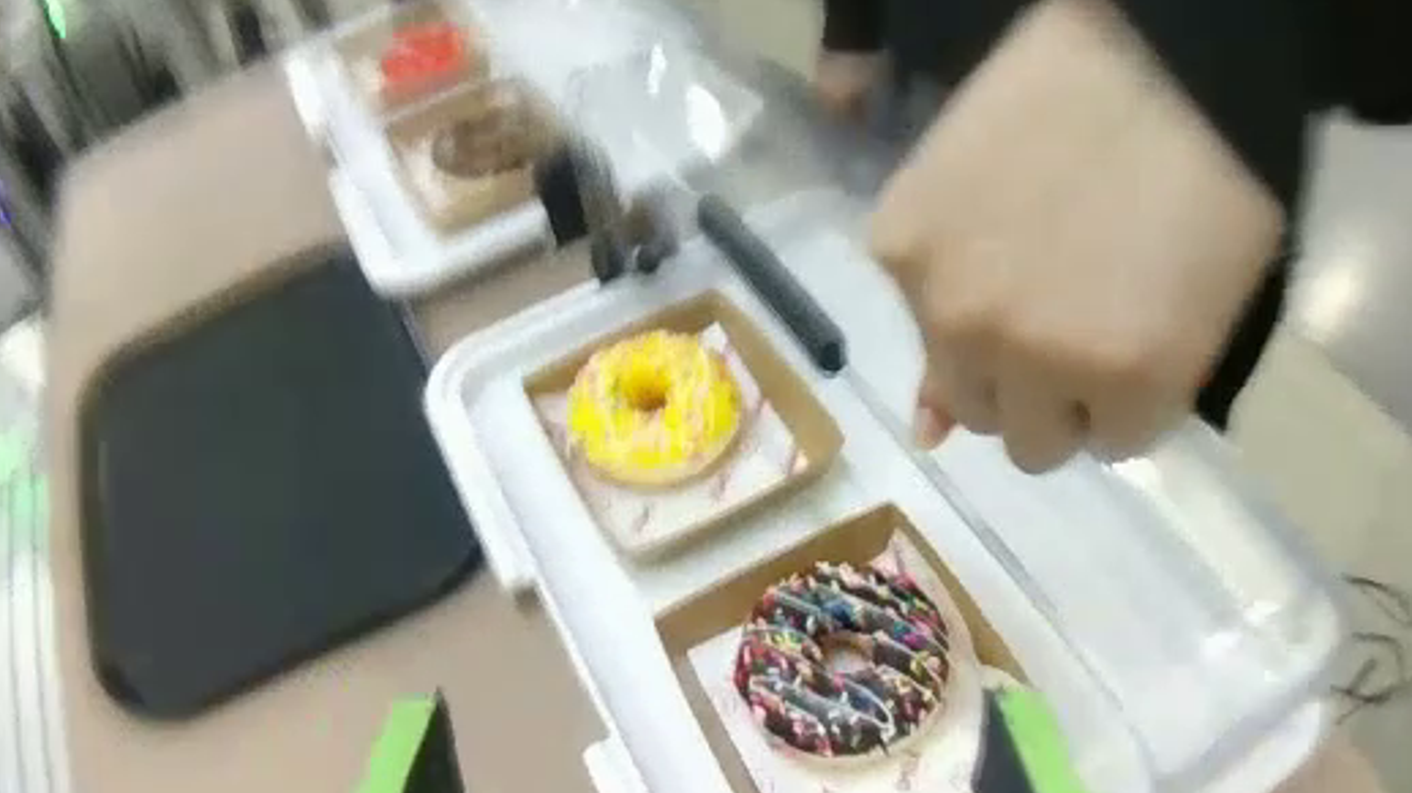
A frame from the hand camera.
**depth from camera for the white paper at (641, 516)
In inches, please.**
20.0 in

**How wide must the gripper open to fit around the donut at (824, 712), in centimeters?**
9.1 cm

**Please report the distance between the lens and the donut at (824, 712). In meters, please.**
0.388 m

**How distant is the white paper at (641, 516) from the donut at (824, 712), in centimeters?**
15.9 cm

